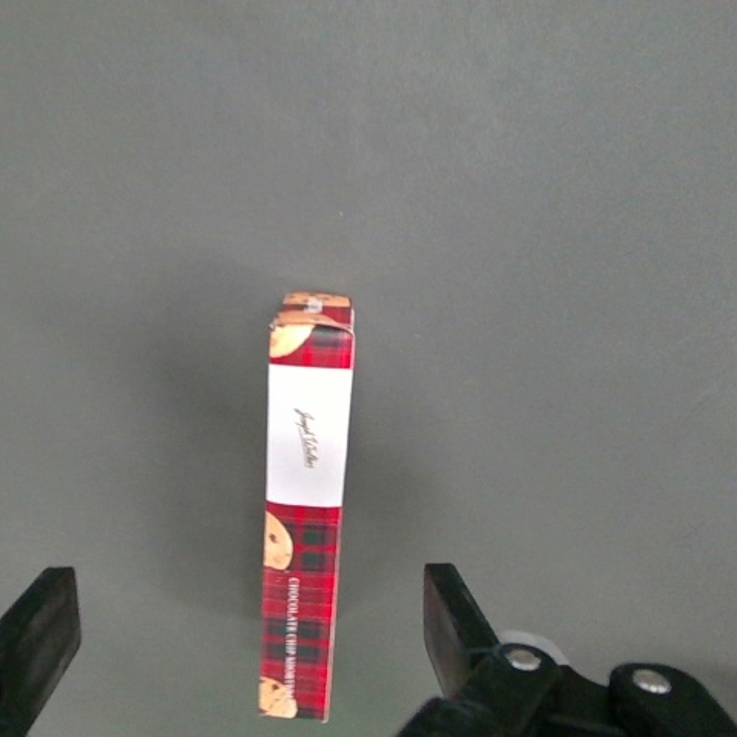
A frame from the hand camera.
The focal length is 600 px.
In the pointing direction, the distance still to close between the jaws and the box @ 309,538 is 5.6 in.
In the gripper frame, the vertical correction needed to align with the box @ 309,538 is 2.3 in down.
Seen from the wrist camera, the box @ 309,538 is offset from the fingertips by 0.9 in to the right.
